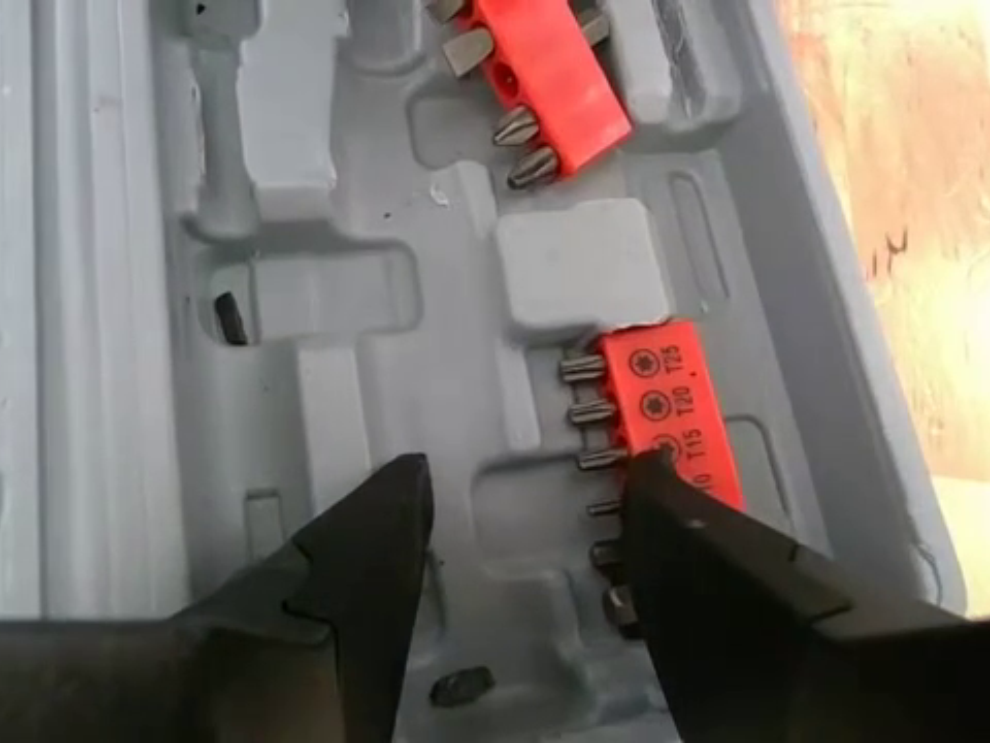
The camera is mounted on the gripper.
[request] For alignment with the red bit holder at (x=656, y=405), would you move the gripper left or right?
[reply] right
